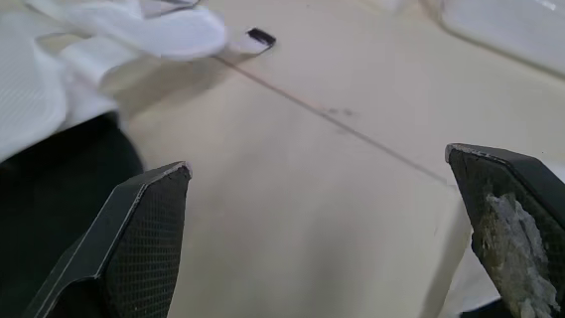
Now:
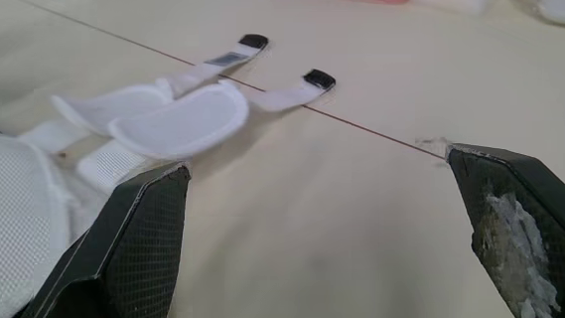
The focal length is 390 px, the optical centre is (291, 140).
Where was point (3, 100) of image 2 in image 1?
out of view
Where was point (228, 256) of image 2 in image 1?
hidden
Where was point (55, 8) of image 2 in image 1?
out of view
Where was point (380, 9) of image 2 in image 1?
out of view
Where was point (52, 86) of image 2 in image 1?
out of view
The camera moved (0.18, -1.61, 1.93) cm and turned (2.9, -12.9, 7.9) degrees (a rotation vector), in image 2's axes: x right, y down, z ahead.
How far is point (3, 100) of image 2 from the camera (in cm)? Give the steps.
In image 1: out of view, so can't triangulate
Depth by eye ≈ 31.0 cm
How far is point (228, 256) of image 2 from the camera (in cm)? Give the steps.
In image 1: hidden, so can't triangulate
Depth by eye ≈ 19.6 cm
